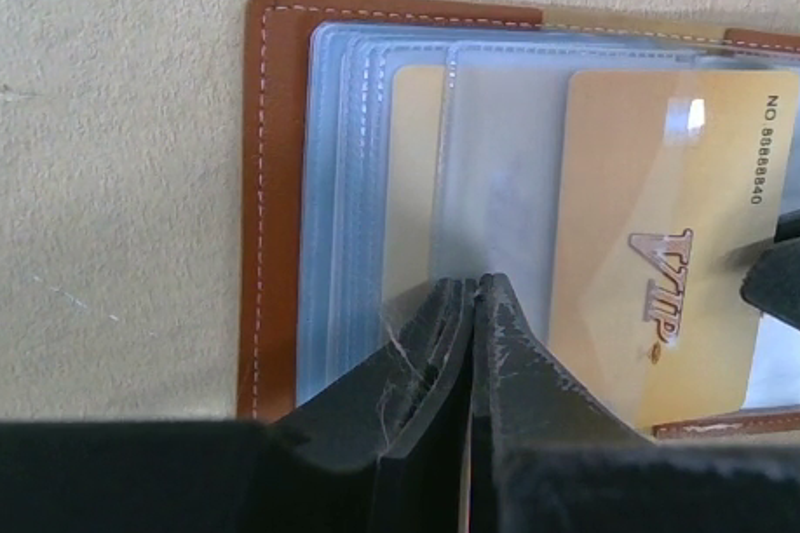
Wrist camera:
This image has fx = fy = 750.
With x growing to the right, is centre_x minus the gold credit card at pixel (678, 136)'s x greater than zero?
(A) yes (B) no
B
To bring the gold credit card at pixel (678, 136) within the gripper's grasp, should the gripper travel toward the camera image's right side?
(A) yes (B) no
A
